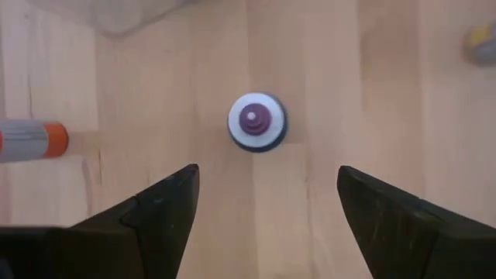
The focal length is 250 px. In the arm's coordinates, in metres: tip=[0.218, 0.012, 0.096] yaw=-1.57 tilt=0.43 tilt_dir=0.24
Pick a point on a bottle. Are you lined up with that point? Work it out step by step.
Bottle: at (257, 122)
Spot straight below the gripper: (273, 167)
Offset right in the picture ≈ -0.006 m
Offset up in the picture ≈ 0.026 m
Picture right, in the arm's axes = (cos(yaw), sin(yaw)) = (cos(-1.57), sin(-1.57)) = (0.001, -1.000)
Picture up, in the arm's axes = (-sin(yaw), cos(yaw)) = (1.000, 0.001)
Move = offset right · picture right + offset up · picture up = -0.006 · (0.001, -1.000) + 0.026 · (1.000, 0.001) = (0.026, 0.006) m
Target = tip + move = (0.218, 0.012) + (0.026, 0.006) = (0.244, 0.018) m
Length of the move = √(0.026² + 0.006²) = 0.027 m
Lined up (within 0.02 m)? 0.027 ≥ 0.02, so no
